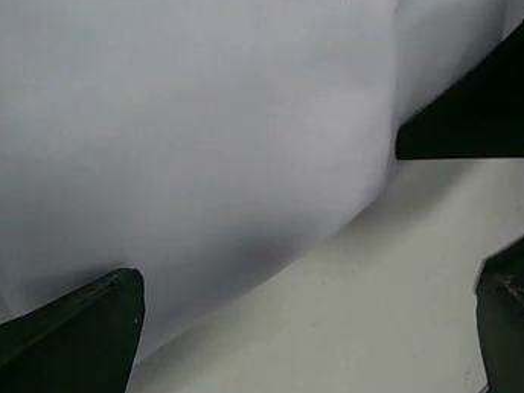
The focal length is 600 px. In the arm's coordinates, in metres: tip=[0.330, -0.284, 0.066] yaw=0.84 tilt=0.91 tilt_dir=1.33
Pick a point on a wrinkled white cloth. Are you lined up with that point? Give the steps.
Wrinkled white cloth: at (168, 51)
Going straight down, the gripper lands at: (184, 219)
Error right in the picture ≈ 0.001 m
Error up in the picture ≈ 0.050 m
Picture right, in the arm's axes = (cos(yaw), sin(yaw)) = (cos(0.84), sin(0.84)) = (0.667, 0.745)
Picture up, in the arm's axes = (-sin(yaw), cos(yaw)) = (-0.745, 0.667)
Move = error right × picture right + error up × picture up = 0.001 × (0.667, 0.745) + 0.050 × (-0.745, 0.667) = (-0.037, 0.034) m
Target = tip + move = (0.330, -0.284) + (-0.037, 0.034) = (0.293, -0.250) m
Distance to move = √((-0.037)² + 0.034²) = 0.050 m
Lined up (within 0.02 m)? 0.050 ≥ 0.02, so no
